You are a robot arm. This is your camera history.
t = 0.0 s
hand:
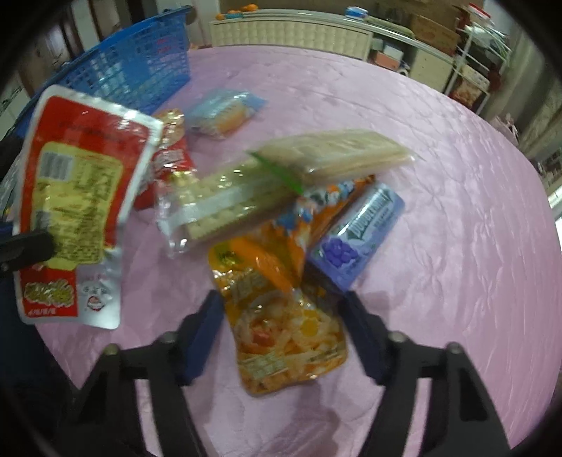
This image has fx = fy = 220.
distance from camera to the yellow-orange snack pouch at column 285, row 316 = 4.1 inches
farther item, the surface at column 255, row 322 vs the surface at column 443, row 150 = The surface at column 443, row 150
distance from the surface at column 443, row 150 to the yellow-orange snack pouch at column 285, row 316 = 9.8 inches
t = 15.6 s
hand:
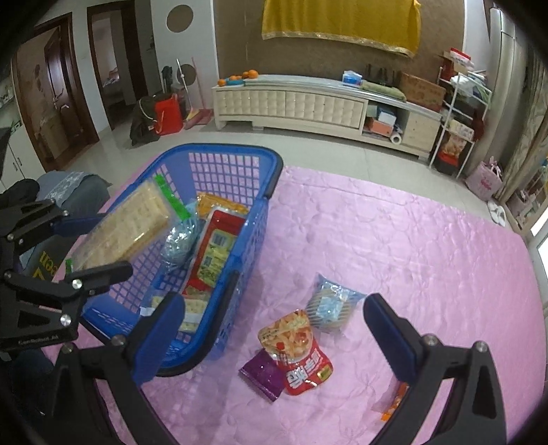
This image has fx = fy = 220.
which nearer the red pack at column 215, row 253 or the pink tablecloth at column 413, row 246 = The red pack
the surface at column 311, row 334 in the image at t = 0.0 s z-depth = 4.0 inches
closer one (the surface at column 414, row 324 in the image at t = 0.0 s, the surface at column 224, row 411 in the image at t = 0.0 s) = The surface at column 224, row 411 in the image at t = 0.0 s
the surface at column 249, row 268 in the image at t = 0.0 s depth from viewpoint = 4.2 inches
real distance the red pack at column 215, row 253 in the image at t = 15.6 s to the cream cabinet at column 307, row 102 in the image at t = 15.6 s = 53.5 inches
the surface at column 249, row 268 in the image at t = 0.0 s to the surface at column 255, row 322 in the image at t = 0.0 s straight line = 1.1 inches
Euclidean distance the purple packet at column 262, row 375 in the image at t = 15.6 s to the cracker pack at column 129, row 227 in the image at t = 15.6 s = 7.6 inches
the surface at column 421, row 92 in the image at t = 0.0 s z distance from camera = 9.5 inches
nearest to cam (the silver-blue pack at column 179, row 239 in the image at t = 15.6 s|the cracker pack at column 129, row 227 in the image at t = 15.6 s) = The cracker pack
